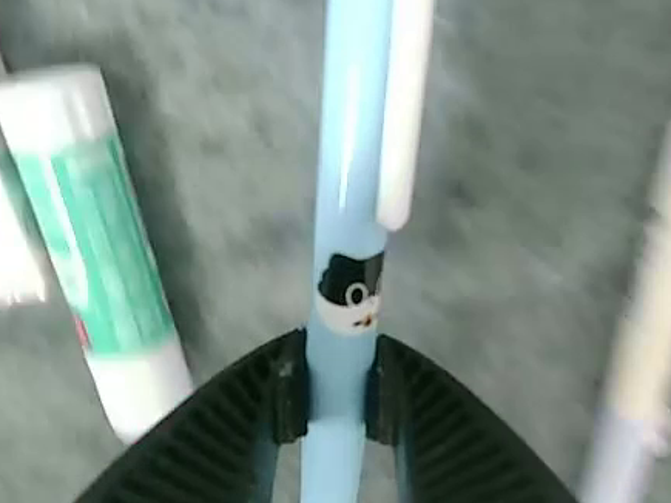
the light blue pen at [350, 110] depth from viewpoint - 10.6 centimeters
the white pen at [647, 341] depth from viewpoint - 15.4 centimeters
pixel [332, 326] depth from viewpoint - 12.1 centimeters
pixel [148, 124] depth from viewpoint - 15.2 centimeters
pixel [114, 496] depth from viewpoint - 9.0 centimeters
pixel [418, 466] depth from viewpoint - 10.0 centimeters
